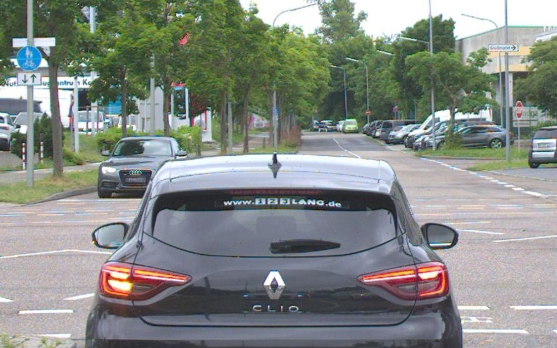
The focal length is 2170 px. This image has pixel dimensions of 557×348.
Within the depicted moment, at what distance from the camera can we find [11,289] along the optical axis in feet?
67.4

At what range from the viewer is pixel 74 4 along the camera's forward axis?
173 ft

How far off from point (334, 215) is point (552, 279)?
12384mm

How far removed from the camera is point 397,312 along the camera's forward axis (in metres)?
9.10

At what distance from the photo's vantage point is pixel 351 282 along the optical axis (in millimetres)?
9121

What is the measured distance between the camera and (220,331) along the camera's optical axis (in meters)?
9.16

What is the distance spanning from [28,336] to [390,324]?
6.42 m

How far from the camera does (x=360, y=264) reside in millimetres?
9161

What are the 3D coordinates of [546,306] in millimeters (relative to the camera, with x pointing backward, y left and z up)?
(-18798, -2329, -1145)

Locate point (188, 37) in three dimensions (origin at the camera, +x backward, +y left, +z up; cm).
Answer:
(-6677, 276, 417)

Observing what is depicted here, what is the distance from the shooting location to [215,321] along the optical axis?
9.07 m

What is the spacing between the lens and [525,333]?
16554 mm

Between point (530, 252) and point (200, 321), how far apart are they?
16.6 meters

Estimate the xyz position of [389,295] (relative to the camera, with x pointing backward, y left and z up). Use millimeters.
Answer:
(-9167, -472, -509)

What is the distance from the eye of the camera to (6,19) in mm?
54752
